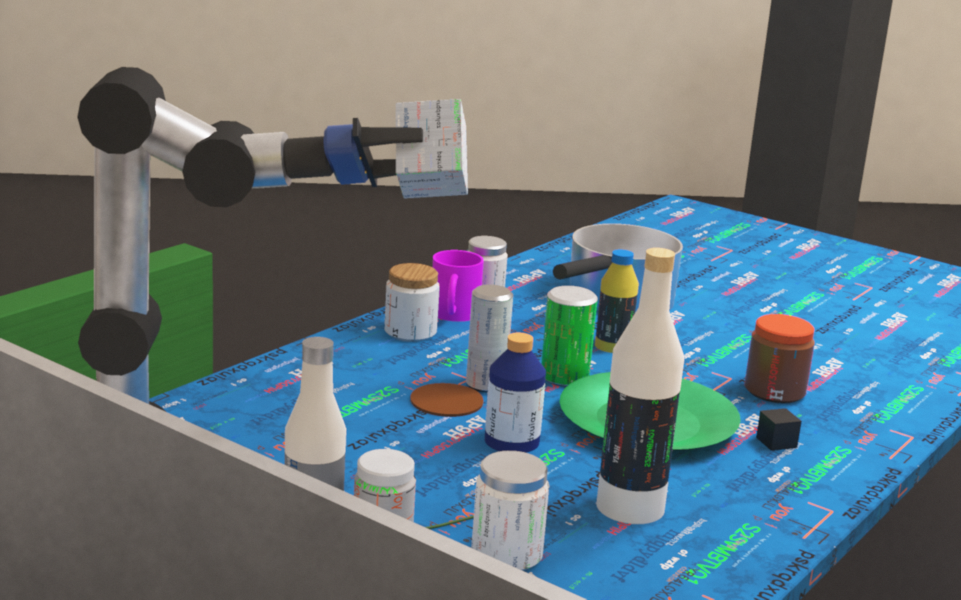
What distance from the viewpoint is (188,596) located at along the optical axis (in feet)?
4.428

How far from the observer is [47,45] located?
506.2cm

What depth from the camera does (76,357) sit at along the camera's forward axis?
291.4 centimetres

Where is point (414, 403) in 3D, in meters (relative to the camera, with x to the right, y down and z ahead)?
(-0.084, 0.131, 1.755)

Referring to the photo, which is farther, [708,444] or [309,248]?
[309,248]

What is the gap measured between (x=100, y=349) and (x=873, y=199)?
4.600 metres

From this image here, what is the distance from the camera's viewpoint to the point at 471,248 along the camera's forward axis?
2.079 meters

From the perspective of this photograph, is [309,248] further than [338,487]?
Yes

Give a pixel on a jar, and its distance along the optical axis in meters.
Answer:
(511, 508), 1.372 meters

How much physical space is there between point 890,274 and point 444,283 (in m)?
0.833

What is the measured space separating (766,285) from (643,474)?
864 mm

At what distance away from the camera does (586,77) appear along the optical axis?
5322 millimetres

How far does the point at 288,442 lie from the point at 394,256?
3.270m

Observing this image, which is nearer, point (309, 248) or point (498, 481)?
point (498, 481)

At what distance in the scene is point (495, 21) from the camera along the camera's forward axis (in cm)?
520.6

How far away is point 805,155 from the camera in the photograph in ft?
12.201

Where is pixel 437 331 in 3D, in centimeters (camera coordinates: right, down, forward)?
(-6.2, 4.6, 199.3)

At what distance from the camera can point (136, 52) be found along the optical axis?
5.106 meters
